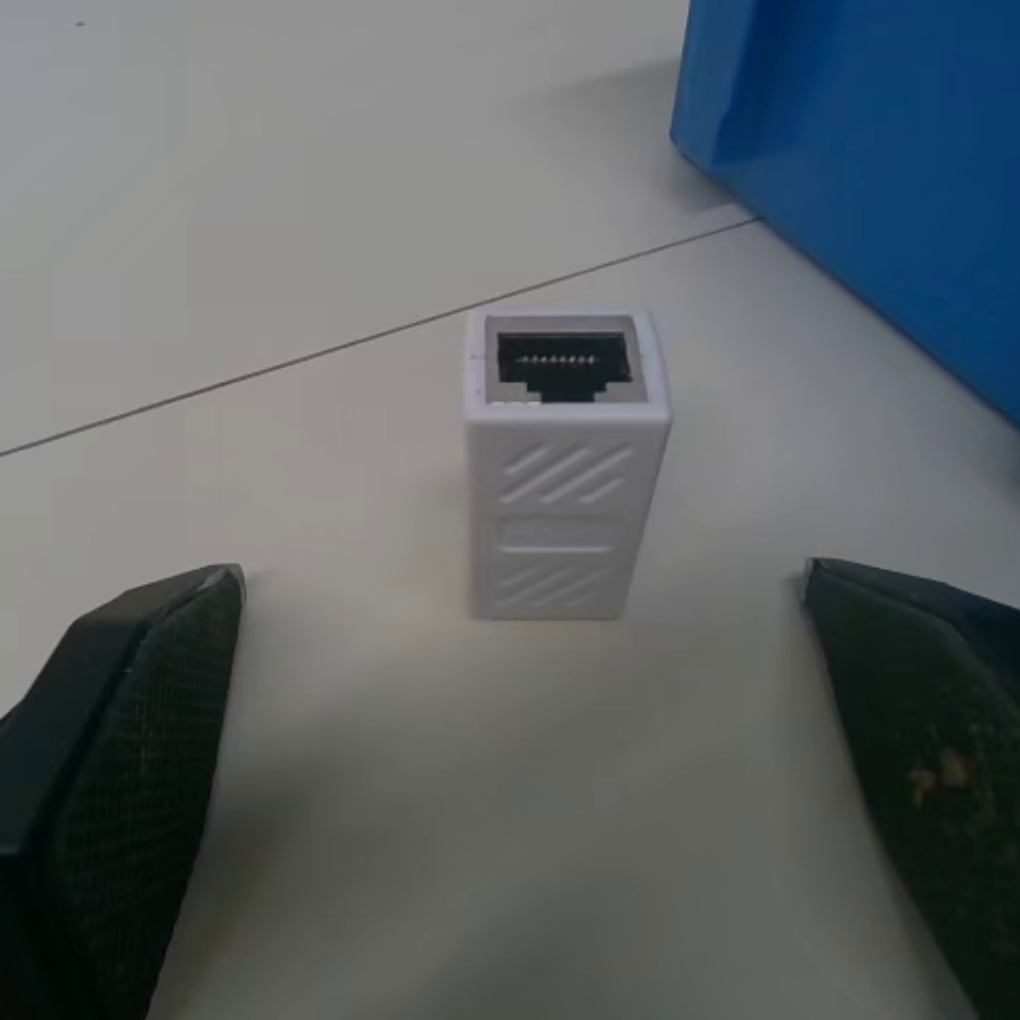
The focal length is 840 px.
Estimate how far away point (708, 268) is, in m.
0.159
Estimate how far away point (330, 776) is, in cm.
9.5
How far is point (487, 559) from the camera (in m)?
0.095
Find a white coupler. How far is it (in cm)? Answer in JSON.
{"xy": [559, 460], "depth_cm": 8.7}
